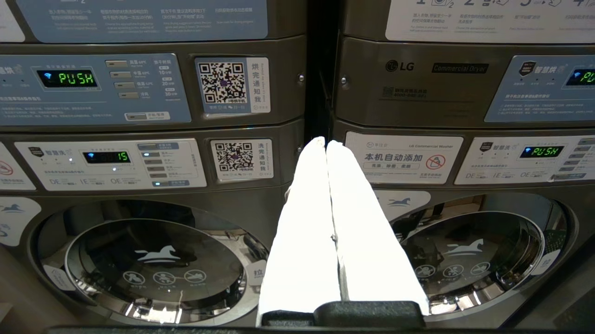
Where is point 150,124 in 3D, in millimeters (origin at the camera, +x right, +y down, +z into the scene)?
(-219, -68, 459)

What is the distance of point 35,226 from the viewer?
0.632 meters

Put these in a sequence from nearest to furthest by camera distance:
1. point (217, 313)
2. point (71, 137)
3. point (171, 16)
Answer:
point (171, 16)
point (71, 137)
point (217, 313)

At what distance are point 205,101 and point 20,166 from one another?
13.83 inches

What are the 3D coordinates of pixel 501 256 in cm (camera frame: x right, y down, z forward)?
(51.3, 21.8, 75.4)

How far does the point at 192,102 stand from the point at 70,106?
172mm

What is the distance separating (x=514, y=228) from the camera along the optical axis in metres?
0.683

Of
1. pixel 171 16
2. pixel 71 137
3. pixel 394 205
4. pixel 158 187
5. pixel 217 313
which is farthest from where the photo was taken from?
pixel 217 313

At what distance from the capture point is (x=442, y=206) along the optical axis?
0.617 metres

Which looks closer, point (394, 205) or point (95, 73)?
point (95, 73)

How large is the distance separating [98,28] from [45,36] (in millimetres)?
67

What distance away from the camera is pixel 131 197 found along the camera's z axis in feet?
1.812

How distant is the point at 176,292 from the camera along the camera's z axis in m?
0.791

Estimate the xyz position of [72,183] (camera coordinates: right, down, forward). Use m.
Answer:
(-0.392, 0.025, 0.531)

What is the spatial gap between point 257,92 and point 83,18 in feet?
0.733

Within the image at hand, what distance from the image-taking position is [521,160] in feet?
1.727

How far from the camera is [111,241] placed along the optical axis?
67.9cm

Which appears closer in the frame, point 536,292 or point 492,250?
point 492,250

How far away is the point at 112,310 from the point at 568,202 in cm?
109.6

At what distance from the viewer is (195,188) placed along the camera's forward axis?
0.551 m

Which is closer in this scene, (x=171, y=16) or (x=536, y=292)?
(x=171, y=16)

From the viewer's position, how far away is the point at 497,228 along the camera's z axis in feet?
2.240

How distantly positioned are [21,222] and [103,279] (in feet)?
0.750
